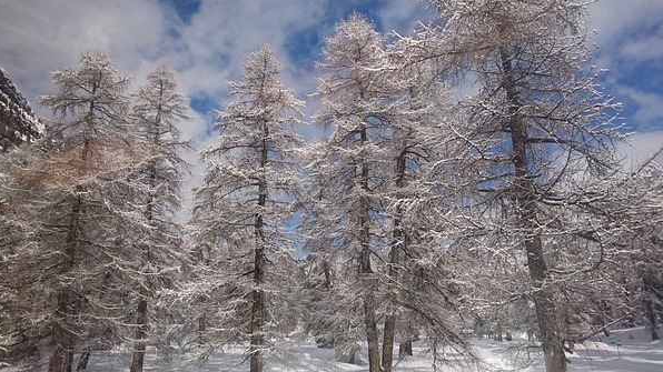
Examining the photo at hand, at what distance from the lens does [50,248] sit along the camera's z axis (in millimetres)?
11118

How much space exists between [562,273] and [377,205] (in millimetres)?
6985

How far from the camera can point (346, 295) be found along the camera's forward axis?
10699 mm

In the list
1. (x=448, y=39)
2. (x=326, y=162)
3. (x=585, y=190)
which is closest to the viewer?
(x=585, y=190)

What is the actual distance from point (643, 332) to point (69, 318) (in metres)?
52.7

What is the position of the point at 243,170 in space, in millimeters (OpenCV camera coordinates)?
(-3086, -546, 12880)

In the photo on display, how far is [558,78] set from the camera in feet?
20.6

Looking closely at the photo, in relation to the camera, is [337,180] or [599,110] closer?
[599,110]

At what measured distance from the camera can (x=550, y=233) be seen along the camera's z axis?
477cm

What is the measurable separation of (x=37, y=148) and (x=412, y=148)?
11.9 m

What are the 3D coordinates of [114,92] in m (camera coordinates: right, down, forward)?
(-7.49, -3.22, 12.69)

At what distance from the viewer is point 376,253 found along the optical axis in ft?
37.6

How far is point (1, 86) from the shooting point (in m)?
9.67

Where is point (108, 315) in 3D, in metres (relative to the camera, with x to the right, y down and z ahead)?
(-7.05, 4.11, 11.76)

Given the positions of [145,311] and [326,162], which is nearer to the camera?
[326,162]

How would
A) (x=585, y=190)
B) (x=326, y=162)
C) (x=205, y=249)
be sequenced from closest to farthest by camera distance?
(x=585, y=190) < (x=326, y=162) < (x=205, y=249)

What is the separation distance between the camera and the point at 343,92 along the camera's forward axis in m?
13.4

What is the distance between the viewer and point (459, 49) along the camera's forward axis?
6636 millimetres

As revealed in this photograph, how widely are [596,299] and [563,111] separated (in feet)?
9.78

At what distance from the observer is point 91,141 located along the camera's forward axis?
39.8 feet

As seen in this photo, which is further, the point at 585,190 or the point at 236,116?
the point at 236,116

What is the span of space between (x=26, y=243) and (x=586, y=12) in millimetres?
14900

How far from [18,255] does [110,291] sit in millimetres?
3046
